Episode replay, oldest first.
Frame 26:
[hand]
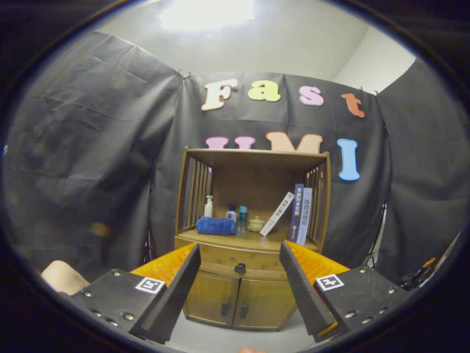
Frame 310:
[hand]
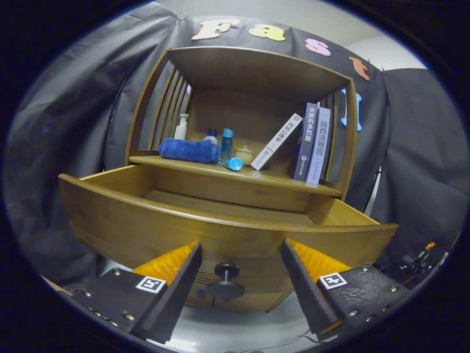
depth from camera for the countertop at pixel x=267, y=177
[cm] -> 36.4 centimetres.
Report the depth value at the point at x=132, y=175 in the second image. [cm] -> 31.4 centimetres.
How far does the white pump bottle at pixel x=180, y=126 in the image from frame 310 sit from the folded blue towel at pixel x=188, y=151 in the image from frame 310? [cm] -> 21.6 centimetres.
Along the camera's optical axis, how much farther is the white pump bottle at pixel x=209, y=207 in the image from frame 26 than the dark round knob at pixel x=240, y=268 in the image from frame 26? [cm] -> 37.1 centimetres.
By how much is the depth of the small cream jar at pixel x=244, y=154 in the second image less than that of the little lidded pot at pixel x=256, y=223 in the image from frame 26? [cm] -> 18.2 centimetres.
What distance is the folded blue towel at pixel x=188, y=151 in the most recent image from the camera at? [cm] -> 41.3 centimetres.
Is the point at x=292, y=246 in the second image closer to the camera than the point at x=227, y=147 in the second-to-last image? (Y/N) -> Y.
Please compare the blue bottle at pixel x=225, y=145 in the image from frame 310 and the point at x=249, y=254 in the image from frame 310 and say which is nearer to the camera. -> The point at x=249, y=254 in the image from frame 310.
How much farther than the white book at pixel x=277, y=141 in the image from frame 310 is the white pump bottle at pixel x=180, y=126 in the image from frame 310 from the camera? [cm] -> 7.9 centimetres.
